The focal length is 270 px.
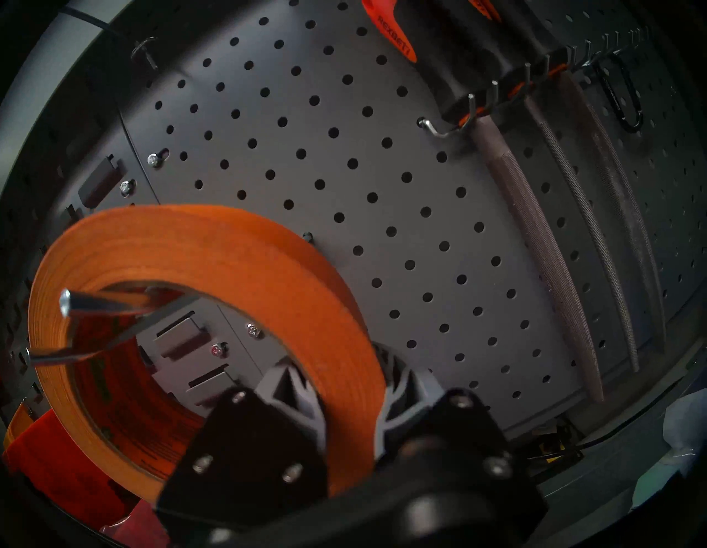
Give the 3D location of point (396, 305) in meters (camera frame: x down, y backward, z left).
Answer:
(0.023, -0.185, -0.033)

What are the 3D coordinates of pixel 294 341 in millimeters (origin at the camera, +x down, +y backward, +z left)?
(19, -72, 15)

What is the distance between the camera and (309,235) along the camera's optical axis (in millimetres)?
181

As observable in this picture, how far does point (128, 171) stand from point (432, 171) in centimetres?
23.3

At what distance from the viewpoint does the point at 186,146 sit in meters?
0.18

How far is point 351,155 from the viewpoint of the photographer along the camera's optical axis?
17.1 cm

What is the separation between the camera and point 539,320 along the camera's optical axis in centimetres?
17.4

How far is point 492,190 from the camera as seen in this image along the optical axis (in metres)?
0.16

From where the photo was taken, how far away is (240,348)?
205 mm

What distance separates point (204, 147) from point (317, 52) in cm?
10.2

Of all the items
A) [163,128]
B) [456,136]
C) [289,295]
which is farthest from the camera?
[163,128]

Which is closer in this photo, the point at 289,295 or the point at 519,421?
the point at 289,295

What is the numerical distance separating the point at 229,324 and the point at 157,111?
0.18 m

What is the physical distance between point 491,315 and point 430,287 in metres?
0.05

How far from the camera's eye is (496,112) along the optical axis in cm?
15.3

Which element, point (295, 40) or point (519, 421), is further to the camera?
point (519, 421)

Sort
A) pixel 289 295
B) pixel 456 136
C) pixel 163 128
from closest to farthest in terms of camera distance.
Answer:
pixel 289 295 → pixel 456 136 → pixel 163 128

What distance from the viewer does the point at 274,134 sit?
17.4 cm

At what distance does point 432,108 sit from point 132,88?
0.778ft

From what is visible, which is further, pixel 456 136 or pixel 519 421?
pixel 519 421

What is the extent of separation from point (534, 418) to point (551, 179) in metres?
0.18

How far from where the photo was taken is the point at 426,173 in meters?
0.17

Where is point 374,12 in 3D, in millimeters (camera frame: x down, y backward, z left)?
(-152, -132, -15)
